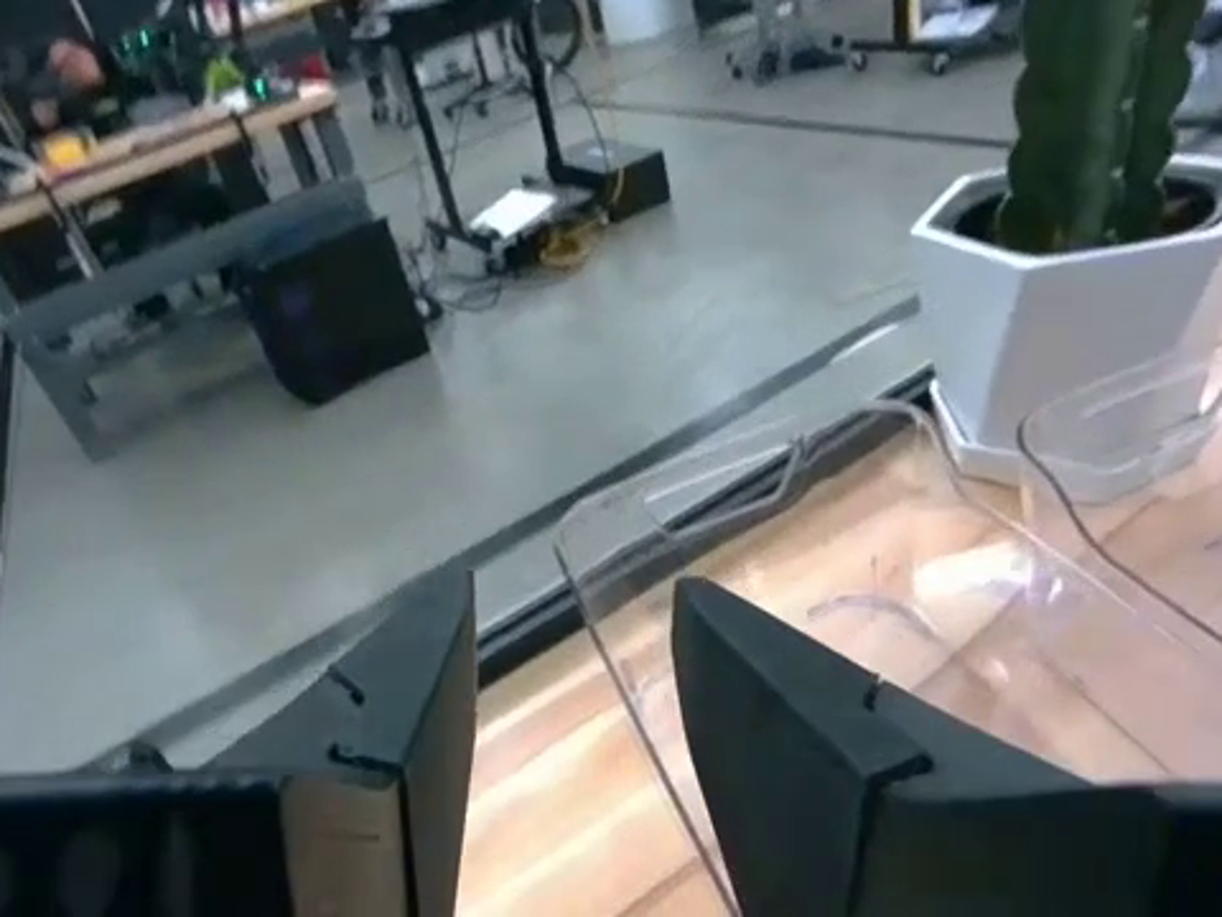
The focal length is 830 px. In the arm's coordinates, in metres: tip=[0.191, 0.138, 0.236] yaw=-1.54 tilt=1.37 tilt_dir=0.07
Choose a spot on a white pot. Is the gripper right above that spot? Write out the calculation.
White pot: at (1042, 319)
Spot straight below the gripper: below the picture
Error right in the picture ~ 0.219 m
Error up in the picture ~ 0.272 m
Picture right, in the arm's axes = (cos(yaw), sin(yaw)) = (cos(-1.54), sin(-1.54)) = (0.031, -1.000)
Picture up, in the arm's axes = (-sin(yaw), cos(yaw)) = (1.000, 0.031)
Move = error right * picture right + error up * picture up = 0.219 * (0.031, -1.000) + 0.272 * (1.000, 0.031) = (0.279, -0.211) m
Goal = tip + move = (0.191, 0.138) + (0.279, -0.211) = (0.470, -0.073) m
Length of the move = sqrt(0.279**2 + (-0.211)**2) = 0.350 m
Lined up (within 0.02 m)? 0.350 >= 0.02, so no
